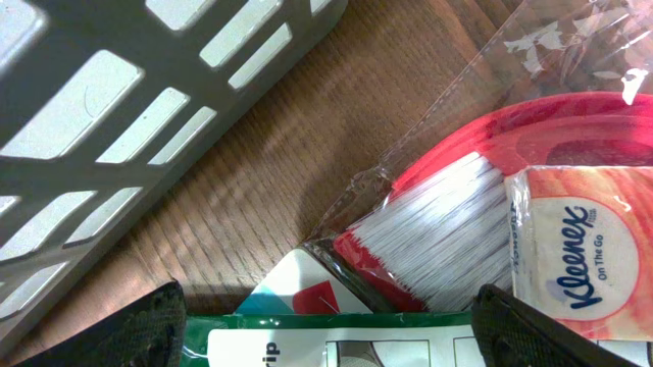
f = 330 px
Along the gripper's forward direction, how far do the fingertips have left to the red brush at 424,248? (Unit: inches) 1.8 in.
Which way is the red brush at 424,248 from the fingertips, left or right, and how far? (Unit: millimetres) 42 mm to the right.
